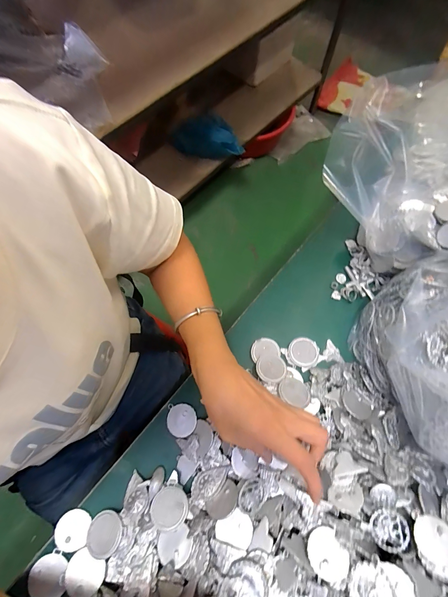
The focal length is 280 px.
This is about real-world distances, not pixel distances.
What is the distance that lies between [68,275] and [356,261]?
1.300 ft

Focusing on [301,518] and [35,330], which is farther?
[301,518]

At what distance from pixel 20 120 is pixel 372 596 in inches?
17.55

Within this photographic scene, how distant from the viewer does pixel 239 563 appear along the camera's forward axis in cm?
26.6

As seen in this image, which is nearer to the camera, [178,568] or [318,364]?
[178,568]

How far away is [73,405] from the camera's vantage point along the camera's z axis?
0.864 ft

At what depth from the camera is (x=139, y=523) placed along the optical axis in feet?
0.99

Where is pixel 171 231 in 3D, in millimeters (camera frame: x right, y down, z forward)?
(-60, -77, 323)

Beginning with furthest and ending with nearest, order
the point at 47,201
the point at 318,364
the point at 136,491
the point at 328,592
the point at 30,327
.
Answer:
the point at 318,364 > the point at 136,491 > the point at 328,592 > the point at 30,327 > the point at 47,201

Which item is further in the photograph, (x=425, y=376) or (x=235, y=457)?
(x=235, y=457)

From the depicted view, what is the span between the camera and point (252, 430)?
0.25 meters

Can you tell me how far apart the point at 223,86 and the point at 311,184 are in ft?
1.92

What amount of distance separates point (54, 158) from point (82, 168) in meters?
0.02

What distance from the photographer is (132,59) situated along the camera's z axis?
924 mm

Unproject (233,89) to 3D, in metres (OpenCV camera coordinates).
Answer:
(0.041, -0.928, 1.261)

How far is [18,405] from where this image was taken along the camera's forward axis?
22.5 cm

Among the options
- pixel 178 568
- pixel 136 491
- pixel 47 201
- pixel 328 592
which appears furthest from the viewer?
pixel 136 491

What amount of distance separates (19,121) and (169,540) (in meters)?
0.38

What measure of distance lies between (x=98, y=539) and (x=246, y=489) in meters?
0.17

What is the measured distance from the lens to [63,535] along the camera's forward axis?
12.10 inches

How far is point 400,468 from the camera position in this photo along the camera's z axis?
0.30 m

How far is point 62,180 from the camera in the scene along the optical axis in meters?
0.18

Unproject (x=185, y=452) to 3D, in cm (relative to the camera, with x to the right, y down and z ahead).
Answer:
(-4.6, 18.4, 33.8)
